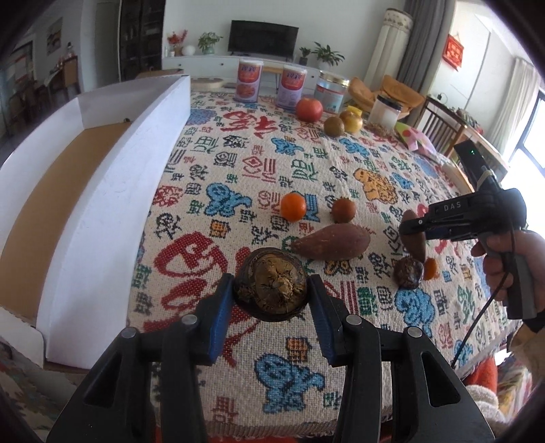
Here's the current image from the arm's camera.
Distance of the spot at pixel 316,228 relative to the dark round fruit at pixel 271,285 (centimeters)? Answer: It's about 17.2 centimeters.
I'd like the distance from the camera to the dark round fruit at pixel 271,285. Measure in centimeters. Answer: The camera is 9.4 centimeters from the dark round fruit at pixel 271,285.
hey which is further back, the spot at pixel 274,228 or the spot at pixel 103,271 Answer: I'd go with the spot at pixel 274,228.
whats closer to the camera the spot at pixel 316,228 or the spot at pixel 313,47 Answer: Should be the spot at pixel 316,228.
